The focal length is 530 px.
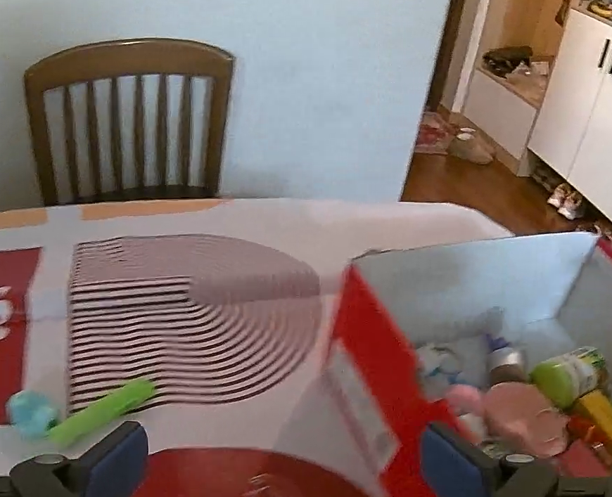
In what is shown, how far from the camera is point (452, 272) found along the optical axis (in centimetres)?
41.1

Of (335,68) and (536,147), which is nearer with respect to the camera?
(335,68)

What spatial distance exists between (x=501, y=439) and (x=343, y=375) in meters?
0.131

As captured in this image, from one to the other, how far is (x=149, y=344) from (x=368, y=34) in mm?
1035

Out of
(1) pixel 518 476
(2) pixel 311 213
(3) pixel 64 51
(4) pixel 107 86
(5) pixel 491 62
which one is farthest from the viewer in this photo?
(5) pixel 491 62

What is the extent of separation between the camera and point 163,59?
3.464 ft

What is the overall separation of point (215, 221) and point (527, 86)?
100.70 inches

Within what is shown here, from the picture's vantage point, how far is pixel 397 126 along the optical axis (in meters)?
1.390

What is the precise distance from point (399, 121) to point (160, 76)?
2.081ft

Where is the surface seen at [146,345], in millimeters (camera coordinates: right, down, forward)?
(-127, 76, 402)

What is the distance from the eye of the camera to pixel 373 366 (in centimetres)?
33.8

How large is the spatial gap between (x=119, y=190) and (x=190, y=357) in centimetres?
90.2

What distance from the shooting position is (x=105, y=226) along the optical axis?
0.529 m

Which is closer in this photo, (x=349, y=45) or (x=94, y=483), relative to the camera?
(x=94, y=483)

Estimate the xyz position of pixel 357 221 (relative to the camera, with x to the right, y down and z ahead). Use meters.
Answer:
(0.058, -0.032, 0.604)

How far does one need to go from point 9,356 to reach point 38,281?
3.16 inches

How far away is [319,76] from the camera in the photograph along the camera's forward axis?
48.54 inches

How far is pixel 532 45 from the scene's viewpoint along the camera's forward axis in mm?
2847

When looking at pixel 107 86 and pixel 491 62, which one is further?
pixel 491 62

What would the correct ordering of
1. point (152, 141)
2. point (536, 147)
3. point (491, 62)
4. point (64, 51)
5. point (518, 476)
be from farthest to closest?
1. point (491, 62)
2. point (536, 147)
3. point (152, 141)
4. point (64, 51)
5. point (518, 476)

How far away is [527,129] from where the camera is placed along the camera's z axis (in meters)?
2.576

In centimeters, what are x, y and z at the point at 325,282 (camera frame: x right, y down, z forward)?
(1.8, 3.2, 48.9)

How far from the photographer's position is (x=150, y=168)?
3.997 ft
